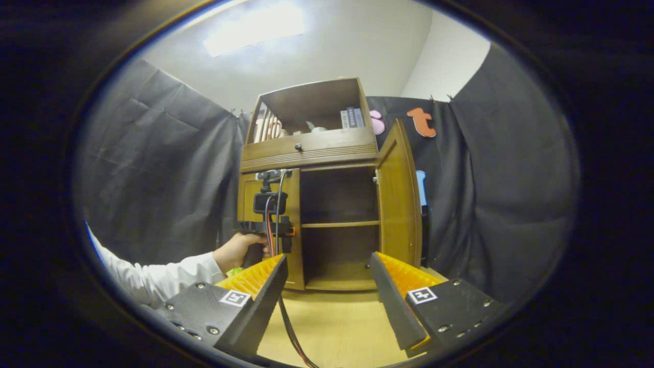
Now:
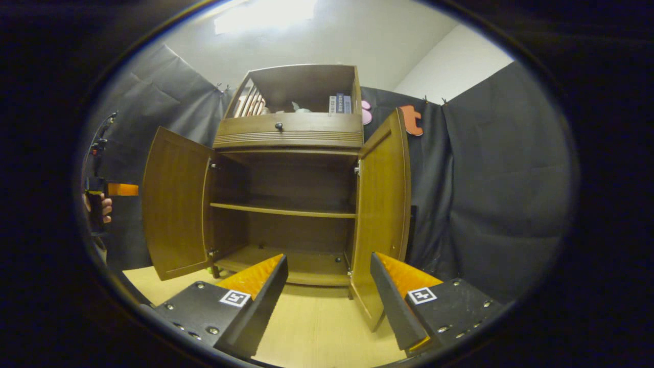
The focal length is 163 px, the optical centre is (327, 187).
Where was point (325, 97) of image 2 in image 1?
[336, 113]
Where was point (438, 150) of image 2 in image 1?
[454, 148]
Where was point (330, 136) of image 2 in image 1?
[347, 151]
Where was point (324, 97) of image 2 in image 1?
[336, 112]
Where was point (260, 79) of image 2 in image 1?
[272, 102]
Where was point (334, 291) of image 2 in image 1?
[364, 296]
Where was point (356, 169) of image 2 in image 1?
[375, 179]
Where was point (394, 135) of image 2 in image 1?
[398, 143]
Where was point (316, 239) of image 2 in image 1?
[347, 249]
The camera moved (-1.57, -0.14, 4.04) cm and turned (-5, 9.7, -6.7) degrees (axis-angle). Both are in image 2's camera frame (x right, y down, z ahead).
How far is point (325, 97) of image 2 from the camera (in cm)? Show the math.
In image 1: (336, 113)
Lens distortion: too large to triangulate
Depth by eye ≈ 86.9 cm
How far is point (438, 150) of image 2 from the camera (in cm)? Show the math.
In image 1: (454, 148)
Lens distortion: too large to triangulate
Depth by eye ≈ 86.7 cm
